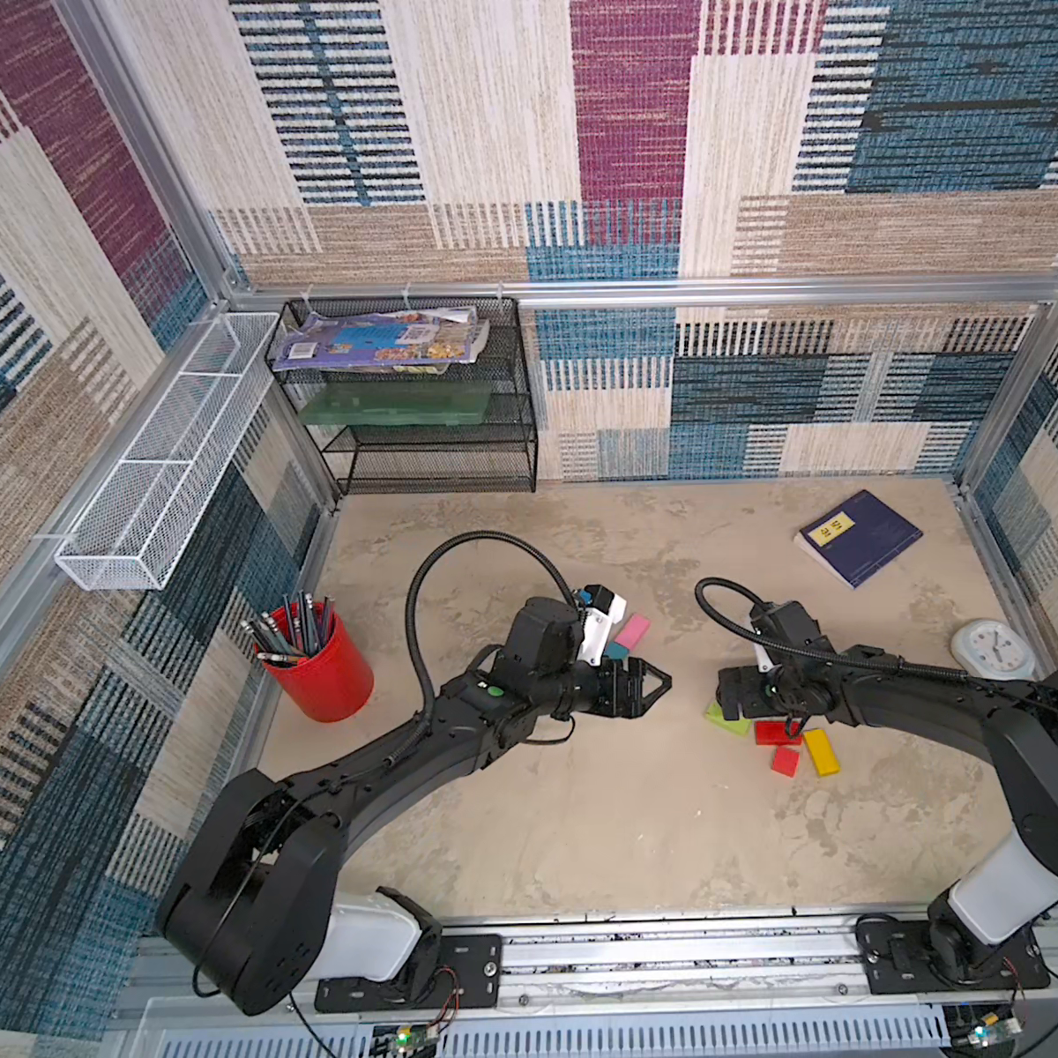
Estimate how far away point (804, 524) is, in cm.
116.7
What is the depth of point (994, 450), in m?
1.193
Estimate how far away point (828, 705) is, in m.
0.689
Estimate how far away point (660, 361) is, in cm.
108.5
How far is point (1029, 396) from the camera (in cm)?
109.5
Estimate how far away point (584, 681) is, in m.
0.738
